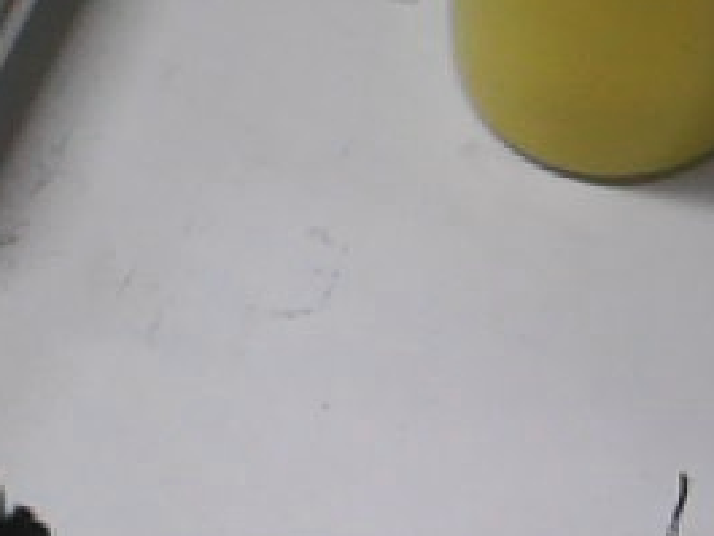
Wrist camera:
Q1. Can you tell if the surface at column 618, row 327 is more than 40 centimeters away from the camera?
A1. no

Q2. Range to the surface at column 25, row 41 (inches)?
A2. 10.5 inches

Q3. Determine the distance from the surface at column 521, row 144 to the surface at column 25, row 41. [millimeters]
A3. 100 millimeters

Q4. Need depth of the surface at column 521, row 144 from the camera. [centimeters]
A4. 24.7 centimeters

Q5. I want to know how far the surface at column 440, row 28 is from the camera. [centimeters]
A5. 26.5 centimeters

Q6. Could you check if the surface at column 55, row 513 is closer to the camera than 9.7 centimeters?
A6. no

